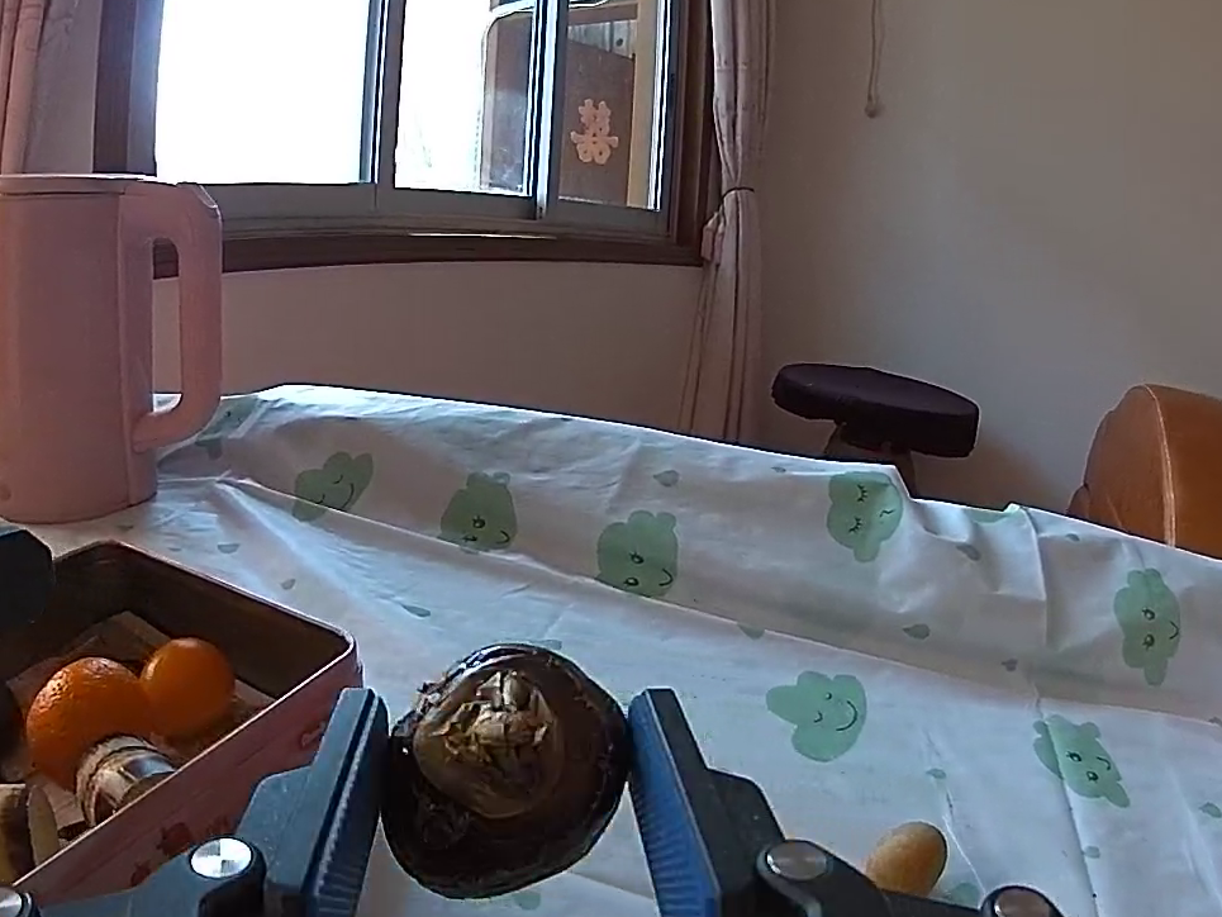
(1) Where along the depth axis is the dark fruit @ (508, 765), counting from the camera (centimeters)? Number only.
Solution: 10.2
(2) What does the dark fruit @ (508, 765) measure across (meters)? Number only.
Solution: 0.034
